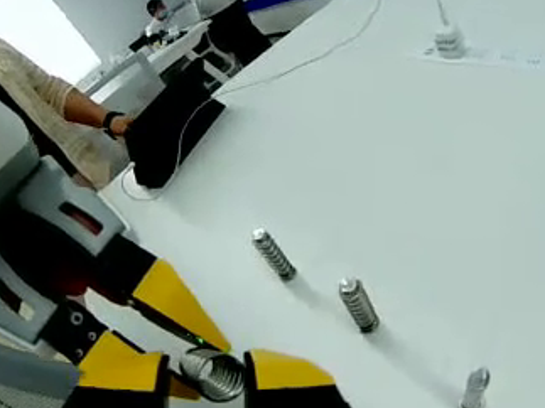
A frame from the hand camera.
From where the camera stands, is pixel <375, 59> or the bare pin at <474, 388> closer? bare pin at <474, 388>
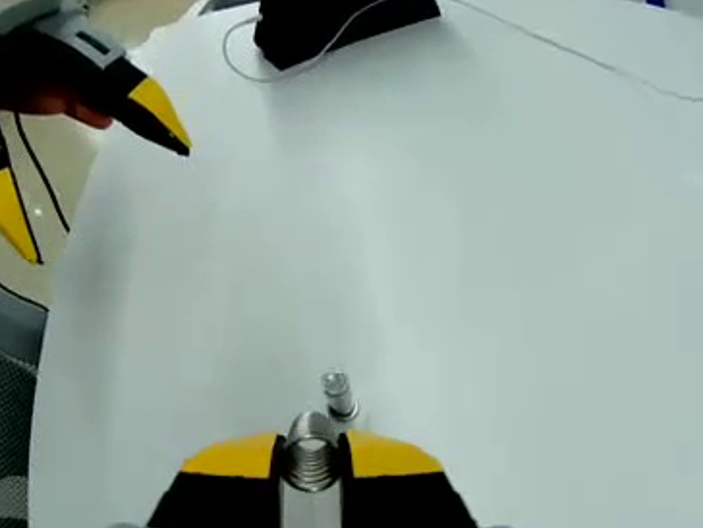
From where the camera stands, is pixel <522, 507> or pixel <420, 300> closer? pixel <522, 507>
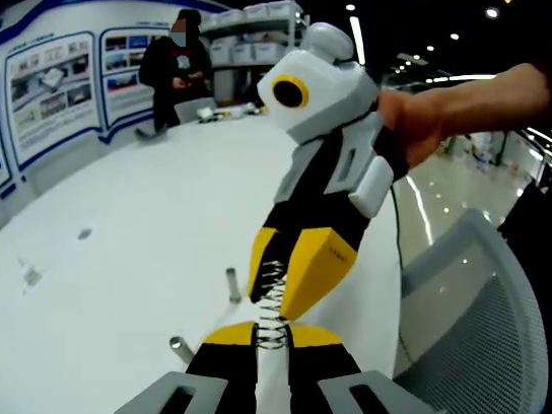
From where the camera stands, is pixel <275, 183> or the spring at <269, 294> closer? spring at <269, 294>
